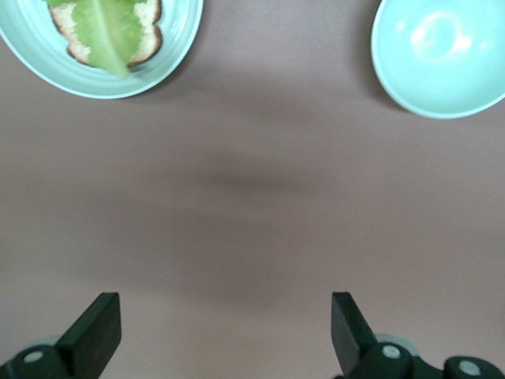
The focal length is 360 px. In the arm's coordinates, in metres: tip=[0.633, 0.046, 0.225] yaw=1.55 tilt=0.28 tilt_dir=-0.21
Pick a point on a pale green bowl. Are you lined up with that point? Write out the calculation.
Pale green bowl: pixel (457, 31)
Going straight down, the gripper lands at: (251, 145)
Gap right in the image ≈ 0.189 m
Gap up in the image ≈ 0.113 m
Image right, in the arm's axes = (cos(yaw), sin(yaw)) = (cos(1.55), sin(1.55)) = (0.021, 1.000)
Image up, in the arm's axes = (-sin(yaw), cos(yaw)) = (-1.000, 0.021)
Move = gap right × image right + gap up × image up = 0.189 × (0.021, 1.000) + 0.113 × (-1.000, 0.021) = (-0.109, 0.191) m
Target = tip + move = (0.633, 0.046) + (-0.109, 0.191) = (0.524, 0.237) m
Distance to move = √((-0.109)² + 0.191²) = 0.220 m
Lined up (within 0.02 m)? 0.220 ≥ 0.02, so no
